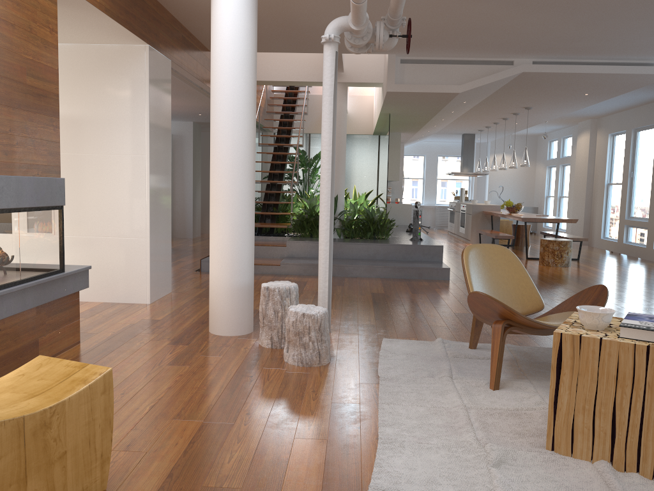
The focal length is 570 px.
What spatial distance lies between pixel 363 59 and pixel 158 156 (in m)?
3.84

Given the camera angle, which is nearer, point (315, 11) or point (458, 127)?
point (315, 11)

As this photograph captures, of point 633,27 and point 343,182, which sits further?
point 343,182

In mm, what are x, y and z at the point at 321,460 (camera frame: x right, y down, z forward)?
(-22, 854, 2249)

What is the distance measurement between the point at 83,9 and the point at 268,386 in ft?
9.52

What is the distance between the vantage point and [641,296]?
614cm

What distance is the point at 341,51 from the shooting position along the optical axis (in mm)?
6739

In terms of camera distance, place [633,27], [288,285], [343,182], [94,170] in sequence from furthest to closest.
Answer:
[343,182]
[633,27]
[94,170]
[288,285]

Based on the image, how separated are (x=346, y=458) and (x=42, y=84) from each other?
2.66 m

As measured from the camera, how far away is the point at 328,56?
13.2 ft

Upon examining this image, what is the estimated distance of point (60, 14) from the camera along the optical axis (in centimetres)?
407

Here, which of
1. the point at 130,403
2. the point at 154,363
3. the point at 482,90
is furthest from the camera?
the point at 482,90

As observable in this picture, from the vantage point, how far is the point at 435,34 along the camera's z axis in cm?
592

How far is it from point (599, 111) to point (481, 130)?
2.70m

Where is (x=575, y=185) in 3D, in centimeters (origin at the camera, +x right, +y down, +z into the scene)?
(561, -135, 1281)

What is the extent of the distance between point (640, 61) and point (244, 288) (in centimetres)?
573

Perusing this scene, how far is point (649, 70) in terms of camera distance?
6.69 m

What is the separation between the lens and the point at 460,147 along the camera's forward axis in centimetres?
1659

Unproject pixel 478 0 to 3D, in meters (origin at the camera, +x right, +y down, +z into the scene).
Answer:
(1.30, -2.09, 4.85)

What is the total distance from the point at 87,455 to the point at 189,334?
221 centimetres

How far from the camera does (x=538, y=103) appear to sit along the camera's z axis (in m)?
9.10

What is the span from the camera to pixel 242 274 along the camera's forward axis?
13.4 feet

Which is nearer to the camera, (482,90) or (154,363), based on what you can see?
(154,363)
